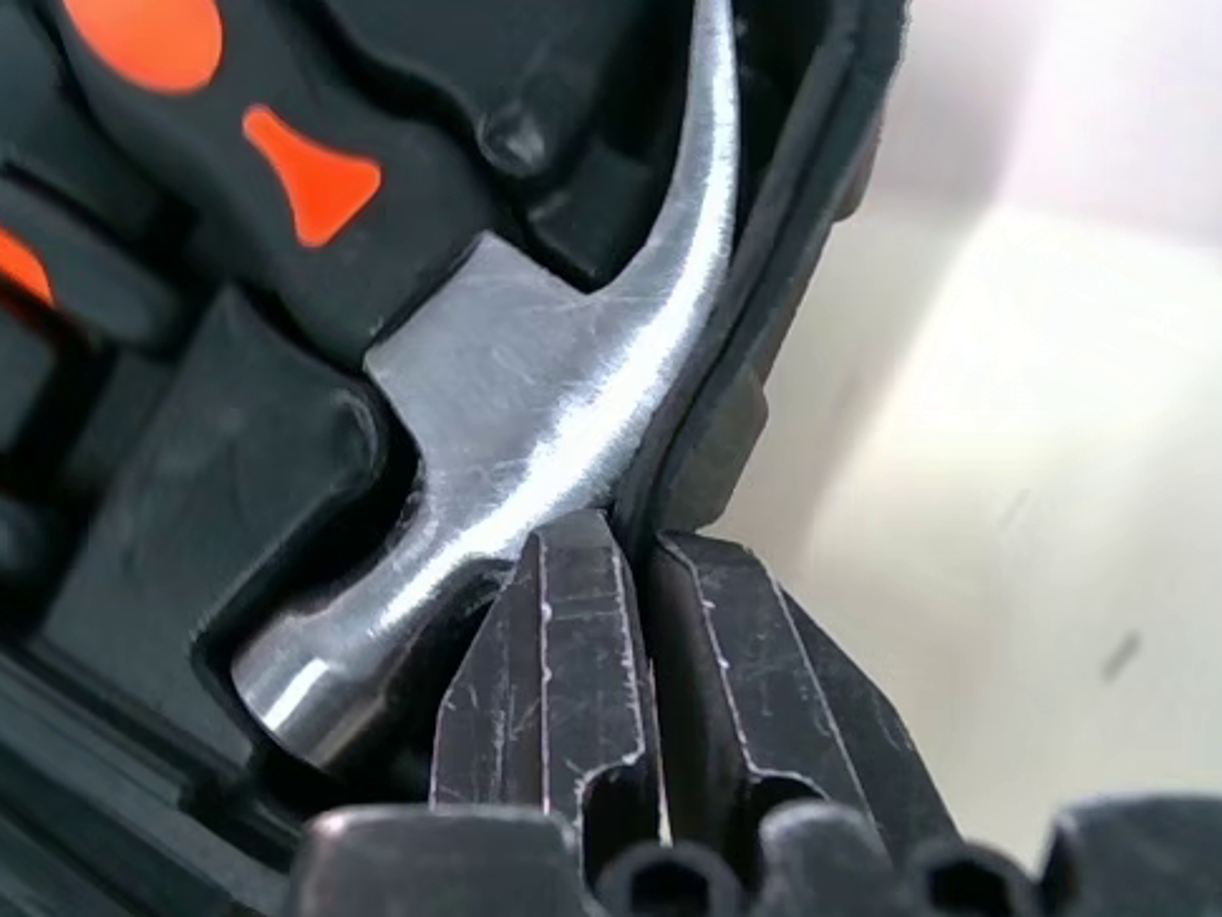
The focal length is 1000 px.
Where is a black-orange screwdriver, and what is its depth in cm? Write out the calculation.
Position in the image: (346, 207)
Edge pixels: (142, 164), (284, 11)
Span in pixels = sqrt((284 - 142)**2 + (164 - 11)**2) = 209 px
Physical span ~ 2.8 cm
Depth = focal length * physical span / span in pixels = 1000 * 2.8 / 209 = 13.4 cm
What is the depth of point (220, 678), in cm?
12.3
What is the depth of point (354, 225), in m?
0.126
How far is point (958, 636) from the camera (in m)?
0.113
